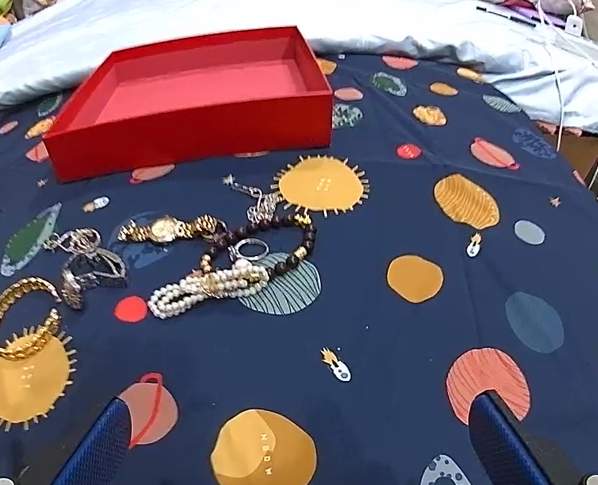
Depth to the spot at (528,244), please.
The spot at (528,244) sits about 26.1 cm away.

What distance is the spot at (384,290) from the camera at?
About 23.5 cm from the camera.

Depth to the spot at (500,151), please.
Its depth is about 35.0 cm.

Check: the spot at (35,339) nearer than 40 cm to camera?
yes

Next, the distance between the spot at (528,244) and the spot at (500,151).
Roughly 12.7 cm in a straight line.

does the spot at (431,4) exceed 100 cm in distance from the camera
no

